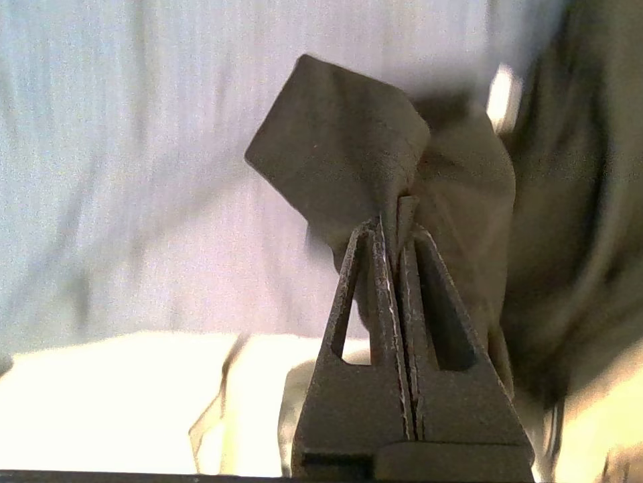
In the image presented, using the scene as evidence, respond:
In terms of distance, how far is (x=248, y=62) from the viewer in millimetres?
214

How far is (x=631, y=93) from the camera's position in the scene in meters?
0.229

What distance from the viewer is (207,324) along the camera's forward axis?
0.275 metres

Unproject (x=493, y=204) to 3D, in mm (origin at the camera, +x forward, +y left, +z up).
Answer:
(228, -93, 20)

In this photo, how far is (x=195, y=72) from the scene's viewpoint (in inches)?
8.49

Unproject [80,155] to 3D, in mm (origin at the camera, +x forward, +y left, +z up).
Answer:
(224, 120, 42)

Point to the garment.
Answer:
(350, 141)

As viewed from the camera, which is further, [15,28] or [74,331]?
[74,331]

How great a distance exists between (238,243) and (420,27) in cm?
14.8

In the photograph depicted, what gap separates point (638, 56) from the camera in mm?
225

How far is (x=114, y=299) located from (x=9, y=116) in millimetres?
109

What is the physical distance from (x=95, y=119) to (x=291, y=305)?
144 millimetres

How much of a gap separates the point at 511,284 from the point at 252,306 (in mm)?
159

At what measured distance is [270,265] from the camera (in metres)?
0.258

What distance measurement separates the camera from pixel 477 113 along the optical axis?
22.8cm

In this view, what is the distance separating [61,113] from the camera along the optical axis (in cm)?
21.9
